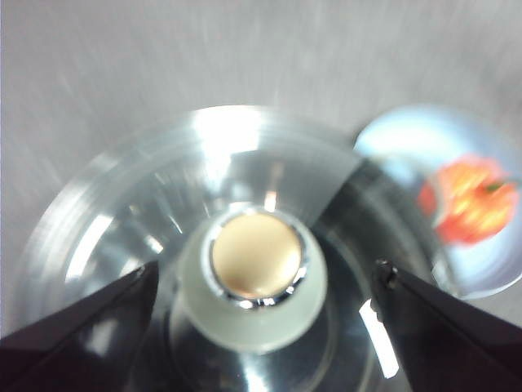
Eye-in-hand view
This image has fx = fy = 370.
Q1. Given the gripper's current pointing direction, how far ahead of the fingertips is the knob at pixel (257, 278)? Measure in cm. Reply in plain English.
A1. Only counting the approach direction, the knob at pixel (257, 278) is forward of the fingertip plane by 1.6 centimetres.

